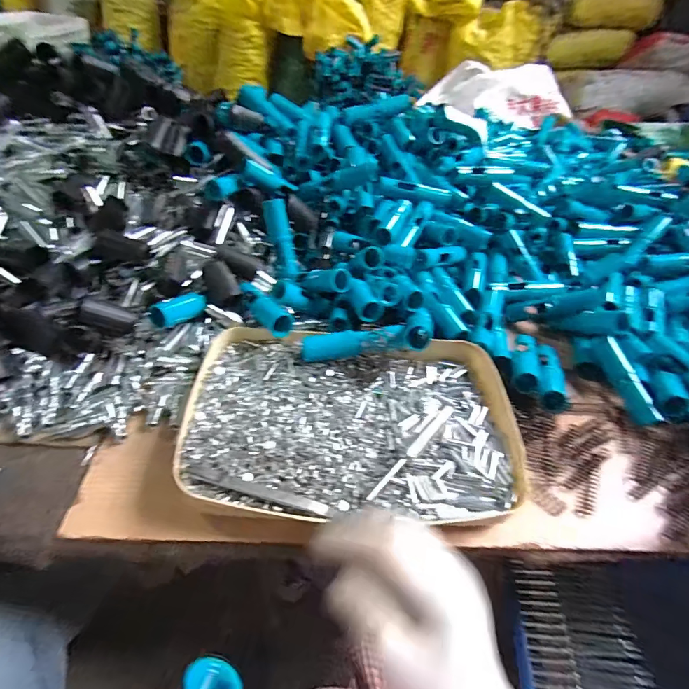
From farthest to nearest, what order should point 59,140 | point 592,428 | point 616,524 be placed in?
point 59,140 > point 592,428 > point 616,524

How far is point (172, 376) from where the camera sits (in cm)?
46.7

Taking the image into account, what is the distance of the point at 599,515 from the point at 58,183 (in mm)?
850

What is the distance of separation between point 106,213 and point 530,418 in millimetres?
650

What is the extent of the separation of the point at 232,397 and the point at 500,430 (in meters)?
0.29

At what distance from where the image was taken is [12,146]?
1.959 feet

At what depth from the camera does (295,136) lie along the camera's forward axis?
68.8 centimetres

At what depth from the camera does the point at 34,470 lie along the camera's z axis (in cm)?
39.9

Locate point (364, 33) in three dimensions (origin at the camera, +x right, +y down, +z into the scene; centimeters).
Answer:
(10.5, -163.9, 209.2)

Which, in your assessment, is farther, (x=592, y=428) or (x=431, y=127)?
(x=431, y=127)

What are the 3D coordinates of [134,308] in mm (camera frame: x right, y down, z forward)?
(-283, -49, 535)

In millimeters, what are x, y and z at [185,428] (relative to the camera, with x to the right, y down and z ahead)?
(-153, 81, 382)

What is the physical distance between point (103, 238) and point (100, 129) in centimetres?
25.4

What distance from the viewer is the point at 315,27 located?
221.0 cm

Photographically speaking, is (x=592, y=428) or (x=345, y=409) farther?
(x=592, y=428)

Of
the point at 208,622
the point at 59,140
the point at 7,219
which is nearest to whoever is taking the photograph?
the point at 7,219

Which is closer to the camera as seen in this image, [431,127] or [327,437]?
[327,437]

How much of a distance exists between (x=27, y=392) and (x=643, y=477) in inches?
27.37

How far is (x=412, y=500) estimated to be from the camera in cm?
35.8

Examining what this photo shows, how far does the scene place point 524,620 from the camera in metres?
0.51

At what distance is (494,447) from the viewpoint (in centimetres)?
41.5

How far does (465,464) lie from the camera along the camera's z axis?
0.39 meters

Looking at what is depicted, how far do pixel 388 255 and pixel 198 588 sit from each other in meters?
0.66
